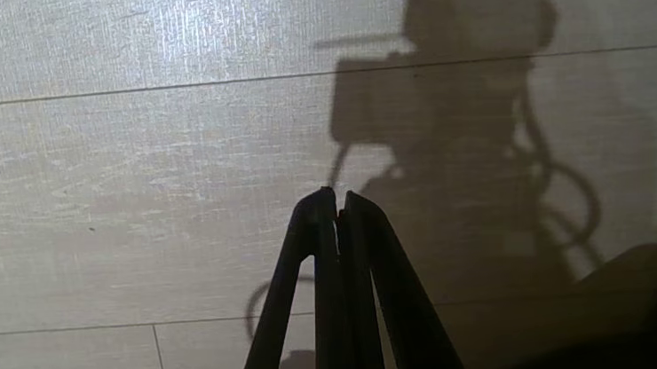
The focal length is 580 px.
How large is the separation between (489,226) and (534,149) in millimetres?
67

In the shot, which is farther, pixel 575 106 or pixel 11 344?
pixel 11 344

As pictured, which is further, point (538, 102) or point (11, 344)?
point (11, 344)

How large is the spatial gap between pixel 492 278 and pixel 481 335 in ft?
0.178

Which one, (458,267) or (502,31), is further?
(458,267)

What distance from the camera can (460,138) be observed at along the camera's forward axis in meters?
0.441

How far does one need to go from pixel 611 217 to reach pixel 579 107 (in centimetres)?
9.5

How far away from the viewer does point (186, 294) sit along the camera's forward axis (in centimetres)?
46.9

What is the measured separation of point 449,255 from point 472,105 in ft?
0.393

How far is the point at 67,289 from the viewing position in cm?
46.3

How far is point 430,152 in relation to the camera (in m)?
0.443

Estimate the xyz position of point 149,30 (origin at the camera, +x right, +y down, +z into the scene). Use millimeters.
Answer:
(-125, -107, 404)

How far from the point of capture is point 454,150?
44.4cm

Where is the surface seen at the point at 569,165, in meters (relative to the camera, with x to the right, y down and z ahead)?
(0.181, -0.013, 0.452)

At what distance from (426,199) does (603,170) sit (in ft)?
0.441

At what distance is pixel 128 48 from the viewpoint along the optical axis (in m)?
0.407

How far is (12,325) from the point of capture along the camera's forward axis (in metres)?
0.471

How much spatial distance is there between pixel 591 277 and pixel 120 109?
39.6 centimetres

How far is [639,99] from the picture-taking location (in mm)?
439

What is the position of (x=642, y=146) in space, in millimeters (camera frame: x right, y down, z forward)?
(233, -27, 450)

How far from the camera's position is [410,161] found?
0.444m
